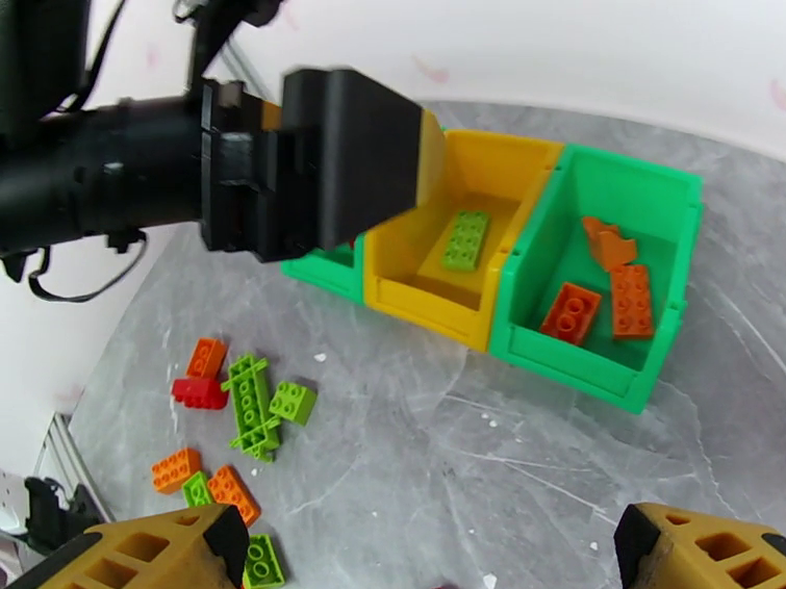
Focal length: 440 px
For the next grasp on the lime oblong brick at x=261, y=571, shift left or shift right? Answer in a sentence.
With respect to the fingers, the lime oblong brick at x=261, y=571 is located on the left.
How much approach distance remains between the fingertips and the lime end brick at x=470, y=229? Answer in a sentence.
In the gripper's forward direction, the gap from the tips to the lime end brick at x=470, y=229 measures 34 centimetres.
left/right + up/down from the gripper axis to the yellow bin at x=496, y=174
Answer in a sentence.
For the TCP to aim directly at the yellow bin, the required in-plane correction is 6 centimetres to the right and 2 centimetres up.
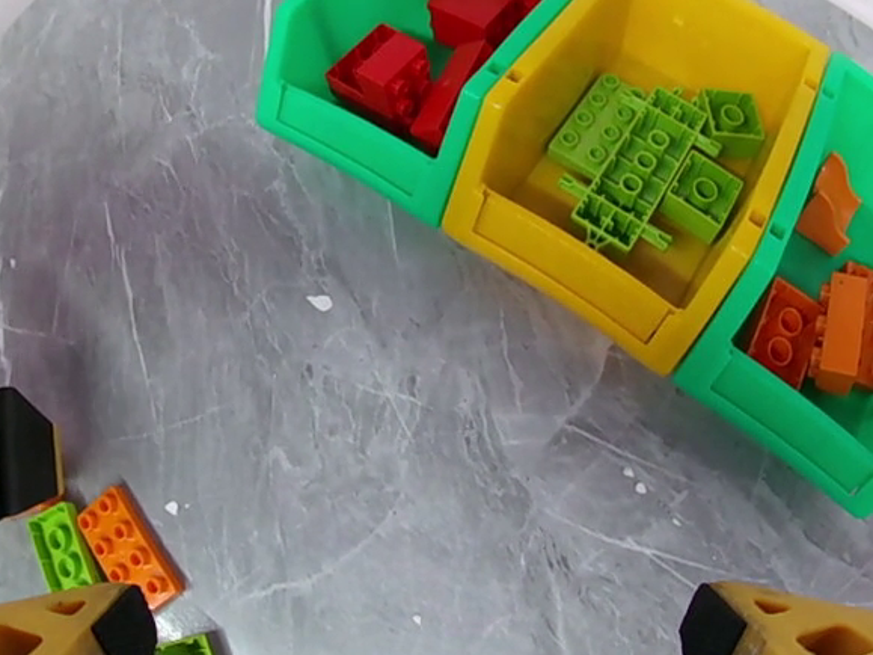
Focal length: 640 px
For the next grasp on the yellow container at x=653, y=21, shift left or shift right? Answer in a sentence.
With respect to the fingers, the yellow container is located on the right.
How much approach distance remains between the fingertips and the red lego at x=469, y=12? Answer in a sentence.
In the gripper's forward direction, the gap from the tips to the red lego at x=469, y=12 measures 30 centimetres.
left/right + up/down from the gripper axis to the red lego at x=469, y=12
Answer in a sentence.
For the TCP to aim directly at the red lego at x=469, y=12, the required in-plane correction is 3 centimetres to the right and 9 centimetres up.
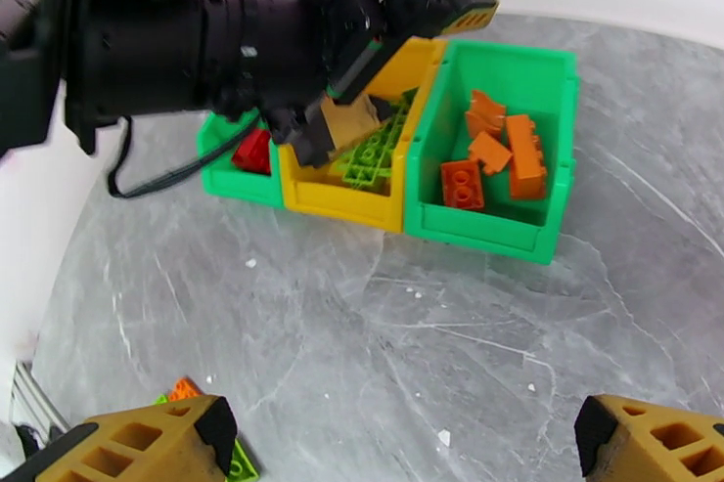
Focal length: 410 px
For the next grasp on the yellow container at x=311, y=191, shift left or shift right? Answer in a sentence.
With respect to the fingers, the yellow container is located on the left.
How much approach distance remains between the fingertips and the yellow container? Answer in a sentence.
In the gripper's forward direction, the gap from the tips to the yellow container measures 27 centimetres.
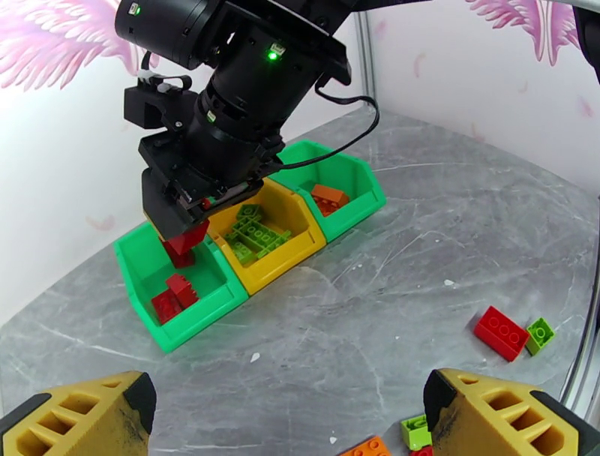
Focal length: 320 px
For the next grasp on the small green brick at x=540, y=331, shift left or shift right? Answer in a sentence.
With respect to the fingers, the small green brick at x=540, y=331 is located on the right.
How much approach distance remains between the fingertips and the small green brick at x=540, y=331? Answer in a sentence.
In the gripper's forward direction, the gap from the tips to the small green brick at x=540, y=331 measures 12 centimetres.
